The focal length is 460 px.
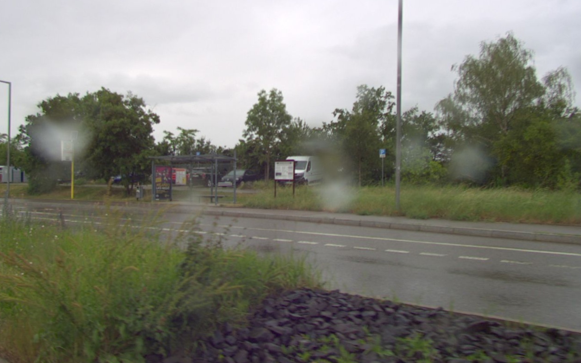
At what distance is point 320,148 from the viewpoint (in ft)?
129

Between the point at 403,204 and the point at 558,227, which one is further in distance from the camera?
the point at 403,204

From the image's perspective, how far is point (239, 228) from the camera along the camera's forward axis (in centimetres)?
1393

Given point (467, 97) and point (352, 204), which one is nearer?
point (352, 204)

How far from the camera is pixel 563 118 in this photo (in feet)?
105

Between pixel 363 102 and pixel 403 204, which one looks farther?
pixel 363 102

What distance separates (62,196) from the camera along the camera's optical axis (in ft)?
99.0

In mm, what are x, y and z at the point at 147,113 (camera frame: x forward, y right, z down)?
(26739, -8514, -3914)

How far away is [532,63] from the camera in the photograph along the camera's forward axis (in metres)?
36.3

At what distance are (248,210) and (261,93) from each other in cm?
1726

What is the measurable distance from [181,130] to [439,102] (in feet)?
78.5

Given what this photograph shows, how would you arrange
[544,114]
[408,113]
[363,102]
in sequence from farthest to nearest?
[408,113]
[363,102]
[544,114]

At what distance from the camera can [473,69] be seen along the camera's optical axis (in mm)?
34692

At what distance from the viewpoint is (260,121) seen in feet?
112

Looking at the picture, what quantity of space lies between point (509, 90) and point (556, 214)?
73.7 ft

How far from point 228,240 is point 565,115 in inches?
1053

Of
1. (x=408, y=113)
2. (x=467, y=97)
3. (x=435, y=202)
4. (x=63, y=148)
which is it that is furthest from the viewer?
(x=408, y=113)

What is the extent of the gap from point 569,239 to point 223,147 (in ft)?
121

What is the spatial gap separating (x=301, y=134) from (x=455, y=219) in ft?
93.3

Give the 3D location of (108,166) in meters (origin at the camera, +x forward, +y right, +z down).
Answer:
(26.95, -11.03, -0.88)

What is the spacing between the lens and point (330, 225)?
15.5 m

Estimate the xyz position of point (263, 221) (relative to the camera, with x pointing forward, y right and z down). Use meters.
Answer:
(16.69, -0.99, 1.41)

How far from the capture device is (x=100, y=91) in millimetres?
28948
